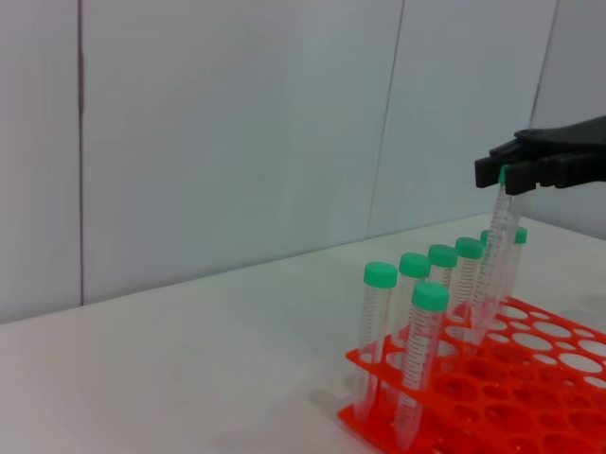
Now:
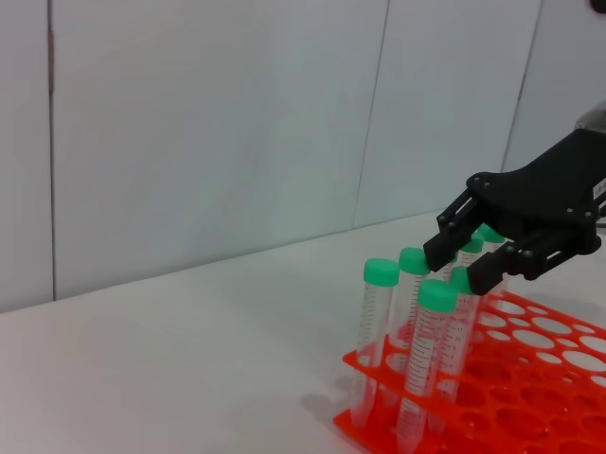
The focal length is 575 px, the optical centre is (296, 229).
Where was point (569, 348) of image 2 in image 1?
[566, 351]
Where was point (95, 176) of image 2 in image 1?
[121, 188]
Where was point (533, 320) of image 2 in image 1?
[534, 324]
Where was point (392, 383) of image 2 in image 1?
[390, 379]
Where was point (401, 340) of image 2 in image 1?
[402, 339]
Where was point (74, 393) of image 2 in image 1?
[99, 386]
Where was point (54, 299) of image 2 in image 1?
[82, 304]
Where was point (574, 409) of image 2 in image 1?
[563, 405]
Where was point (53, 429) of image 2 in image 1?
[80, 417]
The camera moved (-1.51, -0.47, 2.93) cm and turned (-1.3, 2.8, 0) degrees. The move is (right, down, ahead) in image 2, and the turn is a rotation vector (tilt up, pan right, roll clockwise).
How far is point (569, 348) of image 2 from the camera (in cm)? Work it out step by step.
Same point in image 1: (566, 351)
Lens distortion: small
Without the rotation = (566, 351) rotated by (1.3, -2.8, 0) degrees = (531, 335)
Parallax in x = 531 - 569 = -38 px
Pixels from centre = 531 - 296 = 235 px
Depth = (focal length * move right - pixels from centre * move ahead) / parallax = (575 * (-1.51) - 235 * 2.93) / (-38) = (-868.25 - 688.55) / (-38) = -1556.8 / (-38) = 41.0 cm
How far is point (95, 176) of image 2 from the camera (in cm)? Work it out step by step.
Same point in image 1: (121, 188)
Lens distortion: small
Without the rotation = (121, 188) rotated by (1.3, -2.8, 0) degrees = (89, 174)
Parallax in x = 89 - 95 = -6 px, too small to triangulate
Estimated depth ≈ 48.4 cm
